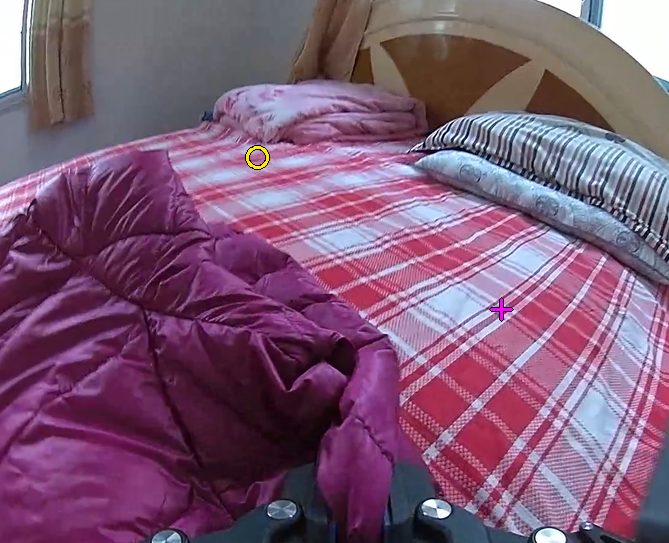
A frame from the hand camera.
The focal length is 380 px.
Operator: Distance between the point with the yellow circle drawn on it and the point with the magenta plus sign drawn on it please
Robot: about 60.9 cm
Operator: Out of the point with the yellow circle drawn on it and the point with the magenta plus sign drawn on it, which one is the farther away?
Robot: the point with the yellow circle drawn on it
